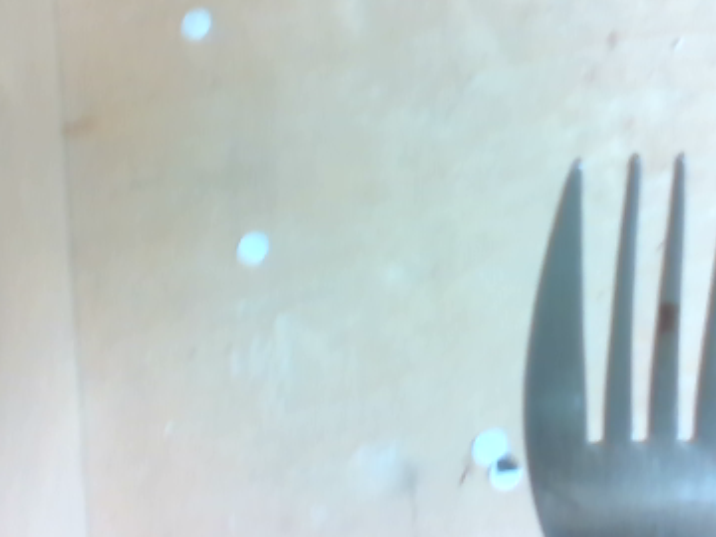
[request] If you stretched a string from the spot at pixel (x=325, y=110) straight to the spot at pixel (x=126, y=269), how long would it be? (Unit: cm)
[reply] approx. 5.7cm
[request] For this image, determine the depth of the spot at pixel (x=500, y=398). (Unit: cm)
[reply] approx. 26.5cm
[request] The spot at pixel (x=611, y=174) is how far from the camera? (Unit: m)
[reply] approx. 0.266m
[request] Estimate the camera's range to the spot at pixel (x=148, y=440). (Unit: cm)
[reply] approx. 26.7cm
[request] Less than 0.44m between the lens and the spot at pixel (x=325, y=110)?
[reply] yes
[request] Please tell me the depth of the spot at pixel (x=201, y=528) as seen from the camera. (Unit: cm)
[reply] approx. 26.6cm
